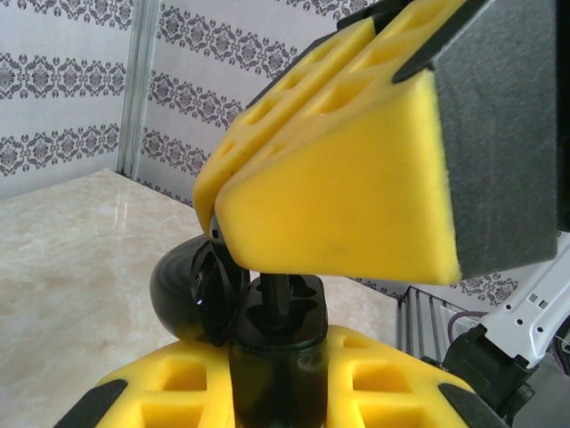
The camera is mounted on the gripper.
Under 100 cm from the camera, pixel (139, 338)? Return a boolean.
True
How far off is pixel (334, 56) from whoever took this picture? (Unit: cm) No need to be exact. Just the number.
8
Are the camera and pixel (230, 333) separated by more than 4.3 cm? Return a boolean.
True
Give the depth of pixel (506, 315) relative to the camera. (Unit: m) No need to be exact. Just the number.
0.39
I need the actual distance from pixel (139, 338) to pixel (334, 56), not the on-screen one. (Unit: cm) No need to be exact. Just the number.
44
